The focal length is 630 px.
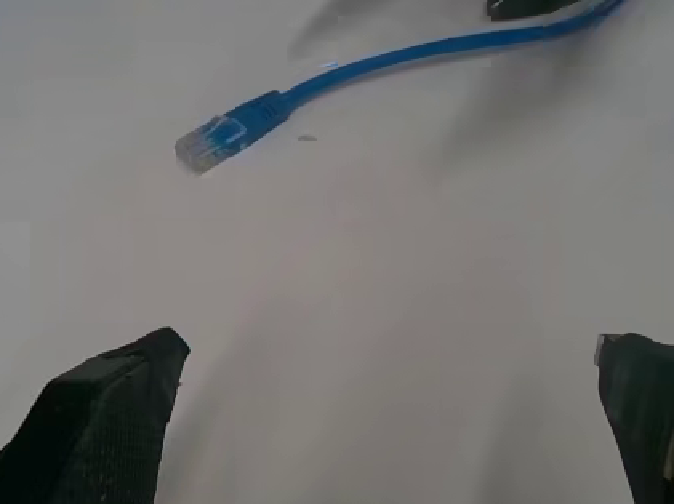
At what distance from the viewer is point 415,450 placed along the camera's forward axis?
0.14 meters

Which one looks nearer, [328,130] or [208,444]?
[208,444]

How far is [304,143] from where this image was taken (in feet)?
0.68

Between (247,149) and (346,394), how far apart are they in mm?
93

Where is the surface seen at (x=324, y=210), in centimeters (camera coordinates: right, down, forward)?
(-0.4, -1.2, 19.0)

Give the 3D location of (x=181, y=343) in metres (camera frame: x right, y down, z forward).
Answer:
(-0.025, 0.015, 0.102)

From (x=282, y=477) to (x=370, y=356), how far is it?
3.8 centimetres

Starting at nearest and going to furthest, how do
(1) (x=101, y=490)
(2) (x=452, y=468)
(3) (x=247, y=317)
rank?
(1) (x=101, y=490) < (2) (x=452, y=468) < (3) (x=247, y=317)

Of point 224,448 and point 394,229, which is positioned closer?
point 224,448

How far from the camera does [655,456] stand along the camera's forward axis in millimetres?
81

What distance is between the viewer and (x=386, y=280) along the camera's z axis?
173 mm

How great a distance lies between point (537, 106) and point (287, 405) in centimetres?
13.6

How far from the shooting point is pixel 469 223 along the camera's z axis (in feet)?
0.61

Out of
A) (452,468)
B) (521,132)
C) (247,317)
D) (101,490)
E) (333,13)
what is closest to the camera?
(101,490)

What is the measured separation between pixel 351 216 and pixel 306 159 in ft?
0.09

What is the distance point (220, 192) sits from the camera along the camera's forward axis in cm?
19.5

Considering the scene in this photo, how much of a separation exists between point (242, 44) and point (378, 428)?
158 mm

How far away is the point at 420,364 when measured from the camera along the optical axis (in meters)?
0.15

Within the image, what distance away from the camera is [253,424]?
0.14 metres

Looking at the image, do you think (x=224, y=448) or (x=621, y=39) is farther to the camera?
(x=621, y=39)

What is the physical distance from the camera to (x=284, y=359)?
0.515 ft

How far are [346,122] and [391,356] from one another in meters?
0.09

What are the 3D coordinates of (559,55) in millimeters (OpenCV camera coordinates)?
(81, -72, 234)
